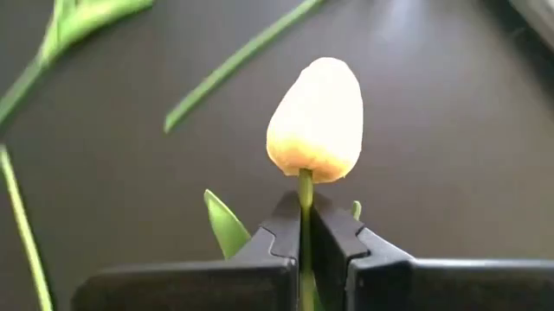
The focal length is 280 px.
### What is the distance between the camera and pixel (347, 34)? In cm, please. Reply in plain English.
Close to 26.1cm.

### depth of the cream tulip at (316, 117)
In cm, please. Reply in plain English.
I'd estimate 9.0cm.

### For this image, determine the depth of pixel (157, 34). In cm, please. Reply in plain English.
Close to 26.8cm.

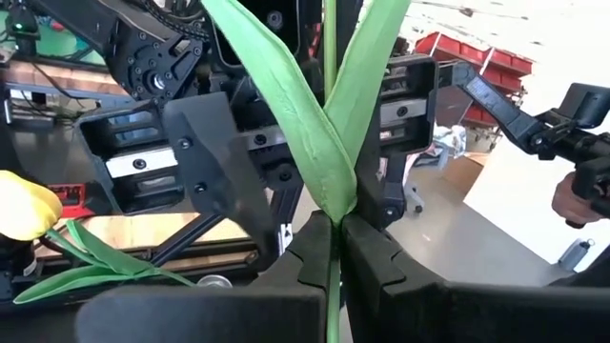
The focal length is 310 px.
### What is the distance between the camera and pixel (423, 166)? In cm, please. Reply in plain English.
Close to 261.6cm.

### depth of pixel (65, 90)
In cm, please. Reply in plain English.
I'd estimate 116.3cm.

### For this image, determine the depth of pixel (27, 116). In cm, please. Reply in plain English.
Close to 204.3cm.

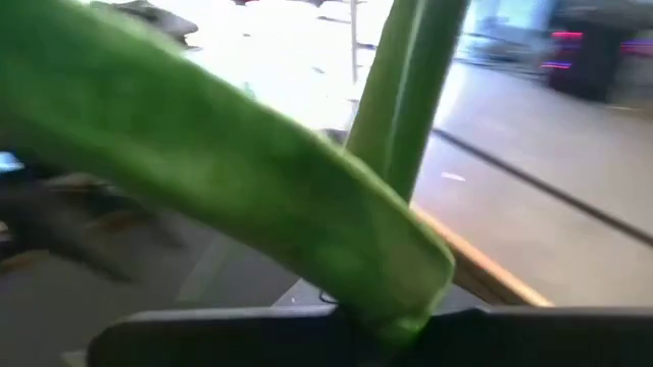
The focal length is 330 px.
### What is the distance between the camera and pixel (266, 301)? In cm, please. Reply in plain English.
Close to 43.9cm.

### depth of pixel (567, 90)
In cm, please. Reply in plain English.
I'd estimate 251.5cm.

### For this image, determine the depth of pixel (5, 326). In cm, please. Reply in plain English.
Close to 43.8cm.

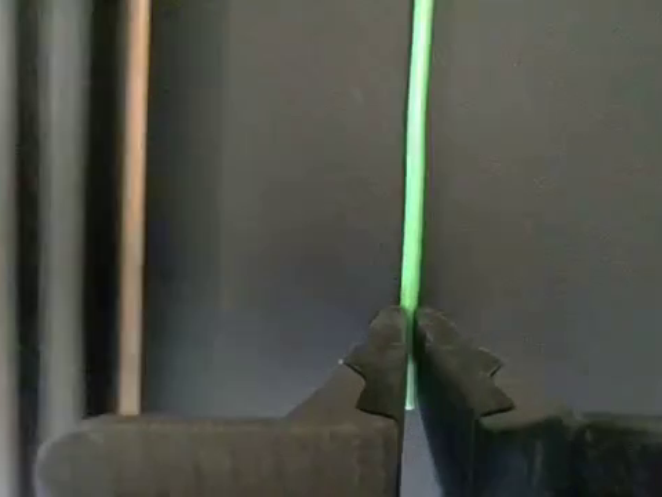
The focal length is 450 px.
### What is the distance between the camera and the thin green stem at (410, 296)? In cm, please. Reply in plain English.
Close to 10.8cm.

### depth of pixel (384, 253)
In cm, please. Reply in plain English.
I'd estimate 10.8cm.

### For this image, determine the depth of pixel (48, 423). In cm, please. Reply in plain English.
Close to 10.2cm.

